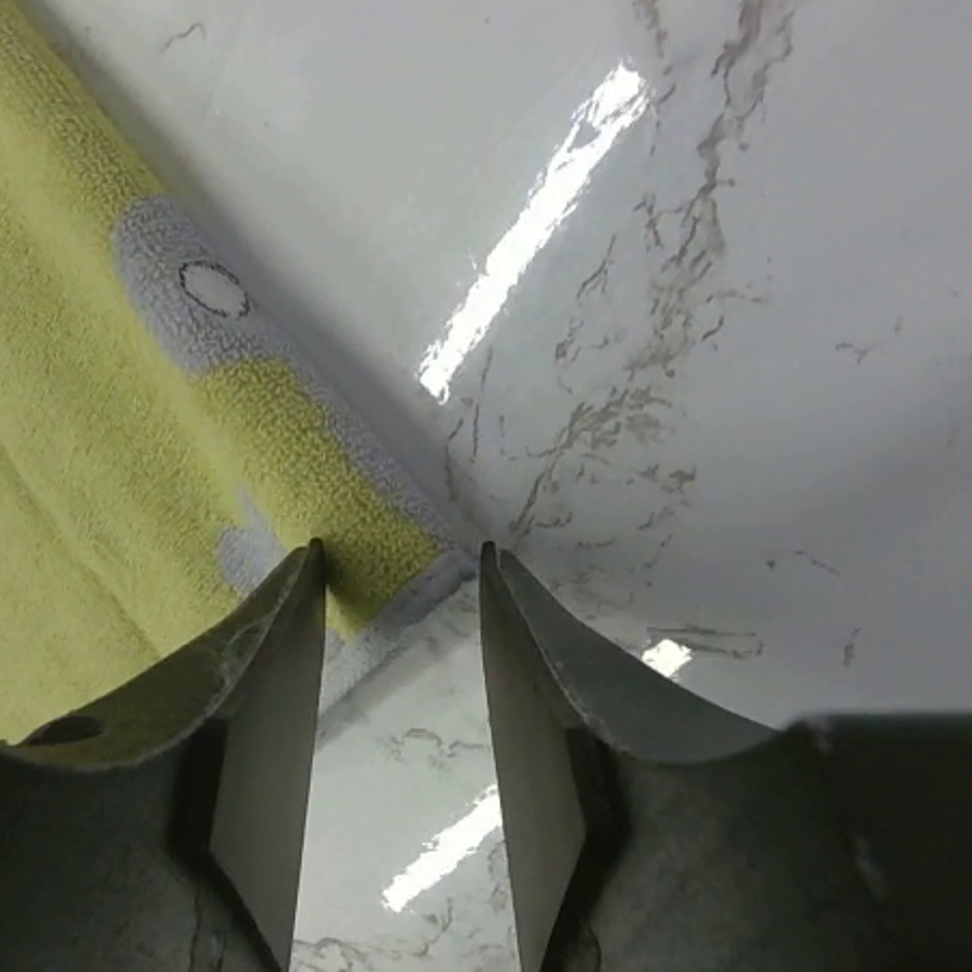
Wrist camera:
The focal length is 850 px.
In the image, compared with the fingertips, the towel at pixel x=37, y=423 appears higher.
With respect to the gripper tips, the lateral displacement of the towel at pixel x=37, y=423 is 8.9 centimeters left.
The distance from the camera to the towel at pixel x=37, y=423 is 20.7 centimeters.
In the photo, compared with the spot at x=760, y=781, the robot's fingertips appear higher.
